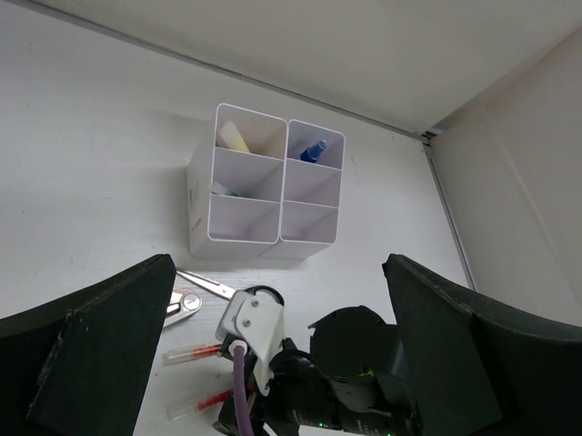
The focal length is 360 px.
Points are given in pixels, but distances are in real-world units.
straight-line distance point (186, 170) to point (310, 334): 29 centimeters
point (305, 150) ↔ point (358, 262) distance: 22 centimeters
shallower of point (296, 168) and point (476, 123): Point (296, 168)
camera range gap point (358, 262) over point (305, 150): 10 centimeters
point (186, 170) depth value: 50 centimeters
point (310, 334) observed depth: 51 centimeters
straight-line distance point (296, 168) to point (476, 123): 63 centimeters
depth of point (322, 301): 54 centimeters
